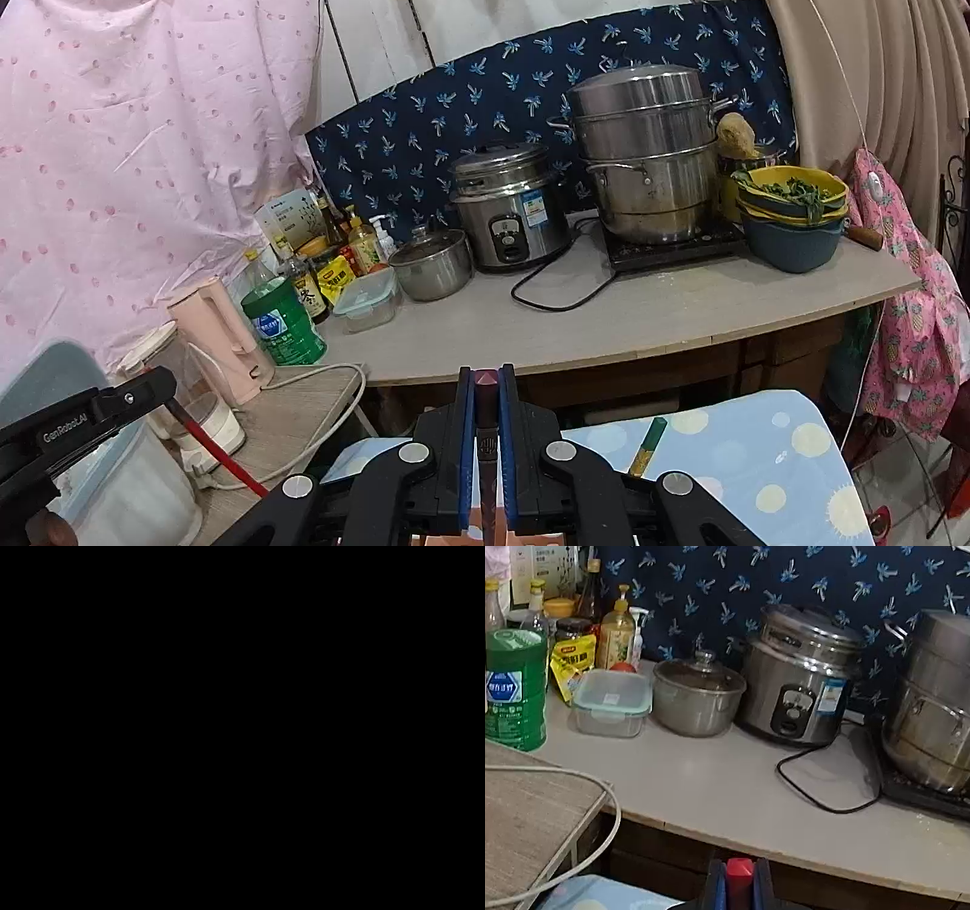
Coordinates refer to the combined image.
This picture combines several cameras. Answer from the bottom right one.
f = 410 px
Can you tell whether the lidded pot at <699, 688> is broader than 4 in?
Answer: Yes.
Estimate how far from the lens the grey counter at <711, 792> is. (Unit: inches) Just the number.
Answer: 26.2
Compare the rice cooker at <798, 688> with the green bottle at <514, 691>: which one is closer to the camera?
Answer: green bottle
